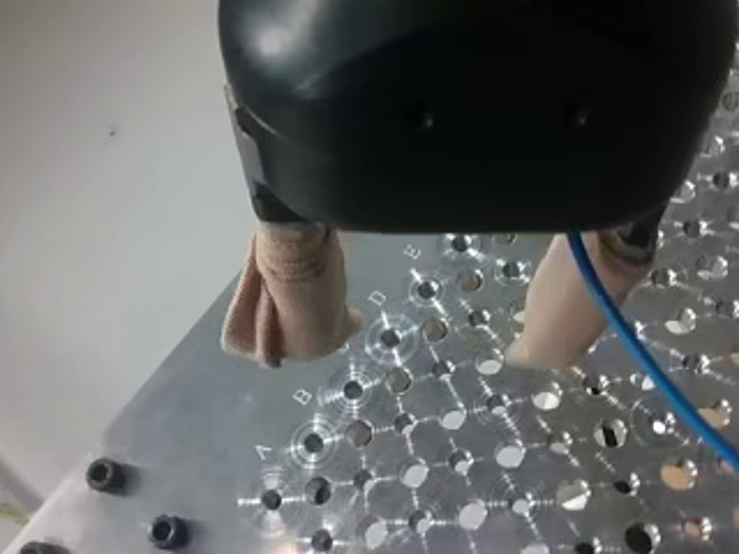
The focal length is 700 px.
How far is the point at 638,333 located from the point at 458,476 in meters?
0.068

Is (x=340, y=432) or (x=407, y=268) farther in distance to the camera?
(x=407, y=268)

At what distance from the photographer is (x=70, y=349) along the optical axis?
1.108m

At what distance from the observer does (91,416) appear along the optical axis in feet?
3.438

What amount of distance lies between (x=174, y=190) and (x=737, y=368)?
110.6 cm

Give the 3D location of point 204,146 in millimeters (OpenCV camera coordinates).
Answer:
(-282, -223, 1223)

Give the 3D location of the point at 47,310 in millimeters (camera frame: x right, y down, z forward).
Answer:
(-514, 54, 1148)

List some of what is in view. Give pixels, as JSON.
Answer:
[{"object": "cable", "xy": [684, 405]}]

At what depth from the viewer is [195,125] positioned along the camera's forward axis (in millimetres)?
1249

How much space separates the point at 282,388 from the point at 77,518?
7.3cm

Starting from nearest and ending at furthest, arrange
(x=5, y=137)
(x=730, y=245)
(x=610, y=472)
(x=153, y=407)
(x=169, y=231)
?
(x=610, y=472), (x=730, y=245), (x=153, y=407), (x=169, y=231), (x=5, y=137)

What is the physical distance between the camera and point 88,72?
4.506 ft

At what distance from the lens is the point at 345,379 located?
0.723ft

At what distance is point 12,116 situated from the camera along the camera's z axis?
4.478 feet

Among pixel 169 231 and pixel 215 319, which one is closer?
pixel 215 319

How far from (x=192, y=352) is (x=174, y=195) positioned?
3.297ft

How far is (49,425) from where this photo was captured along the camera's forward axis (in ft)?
3.459

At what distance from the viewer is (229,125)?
1.231 metres
